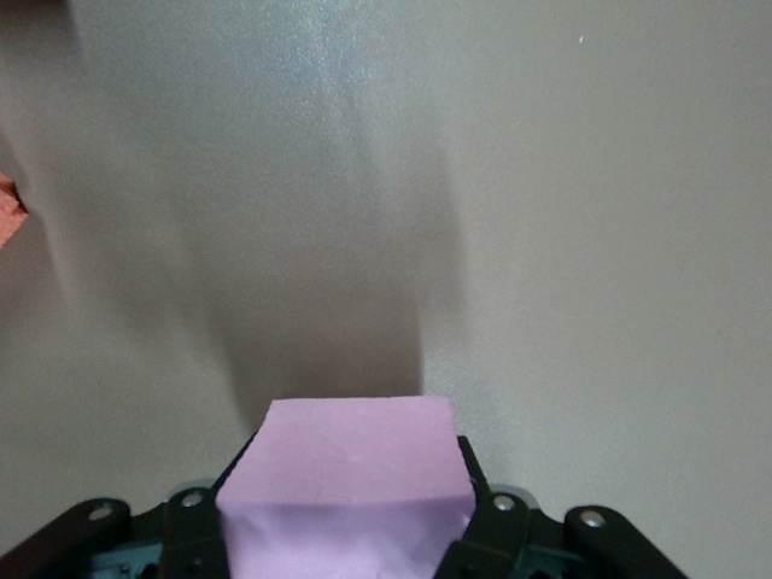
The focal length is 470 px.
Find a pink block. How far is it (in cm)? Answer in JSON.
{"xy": [346, 487], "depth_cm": 11.7}
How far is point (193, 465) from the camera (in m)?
0.19
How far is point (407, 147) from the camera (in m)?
0.18
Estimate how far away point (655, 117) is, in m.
0.18
